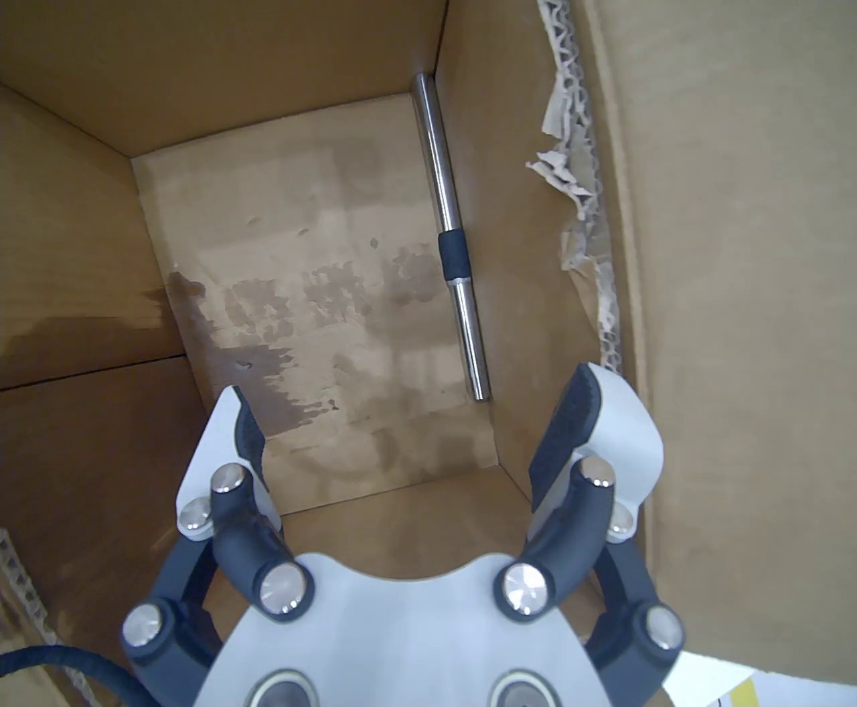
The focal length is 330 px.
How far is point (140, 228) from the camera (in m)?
0.213
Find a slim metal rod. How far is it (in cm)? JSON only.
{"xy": [455, 268], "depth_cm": 22.7}
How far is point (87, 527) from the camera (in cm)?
14.5
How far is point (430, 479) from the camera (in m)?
0.267
